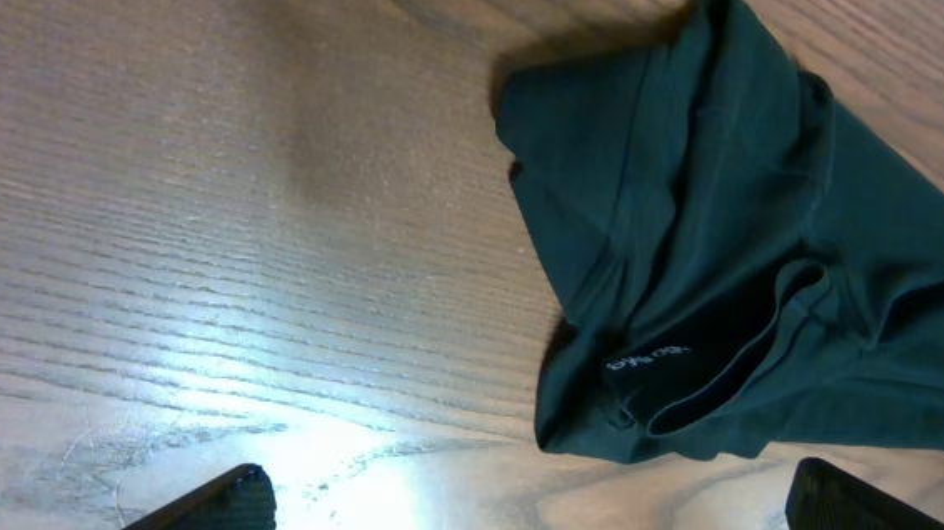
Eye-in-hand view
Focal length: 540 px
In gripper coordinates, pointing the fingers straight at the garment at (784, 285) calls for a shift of 15.0 cm to the right and 5.6 cm down.
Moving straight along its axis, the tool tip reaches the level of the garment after 20.6 cm.
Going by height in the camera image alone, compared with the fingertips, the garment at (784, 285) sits higher.
